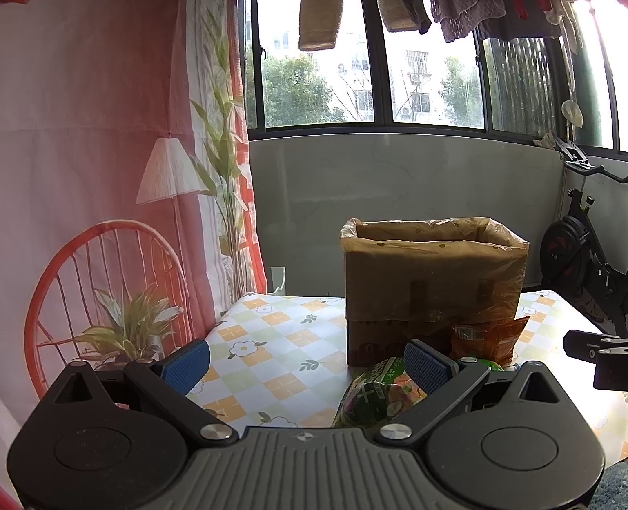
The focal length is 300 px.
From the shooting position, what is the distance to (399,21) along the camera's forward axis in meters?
0.930

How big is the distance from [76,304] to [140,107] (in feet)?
1.148

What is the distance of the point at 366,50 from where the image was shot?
1581 millimetres

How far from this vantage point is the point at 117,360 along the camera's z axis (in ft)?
1.246

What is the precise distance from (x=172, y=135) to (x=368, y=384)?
566mm

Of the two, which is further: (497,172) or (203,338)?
(497,172)

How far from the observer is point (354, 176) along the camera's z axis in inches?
66.04

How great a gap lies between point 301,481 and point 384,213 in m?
1.772

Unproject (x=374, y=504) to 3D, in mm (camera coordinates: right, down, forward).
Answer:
(11, 42, 38)

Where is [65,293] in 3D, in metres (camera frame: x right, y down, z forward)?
(-0.313, 0.044, 0.291)

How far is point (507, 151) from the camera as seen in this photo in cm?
160.3

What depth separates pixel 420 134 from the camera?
5.262ft

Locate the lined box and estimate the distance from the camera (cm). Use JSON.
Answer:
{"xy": [433, 288], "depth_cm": 44.0}

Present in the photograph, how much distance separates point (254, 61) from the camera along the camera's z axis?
157.9 cm

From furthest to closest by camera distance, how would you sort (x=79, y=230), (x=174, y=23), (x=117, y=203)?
(x=174, y=23), (x=117, y=203), (x=79, y=230)

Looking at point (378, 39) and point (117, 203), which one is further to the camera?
point (378, 39)

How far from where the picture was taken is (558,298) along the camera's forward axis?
657 millimetres

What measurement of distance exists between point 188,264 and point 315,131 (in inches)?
52.73
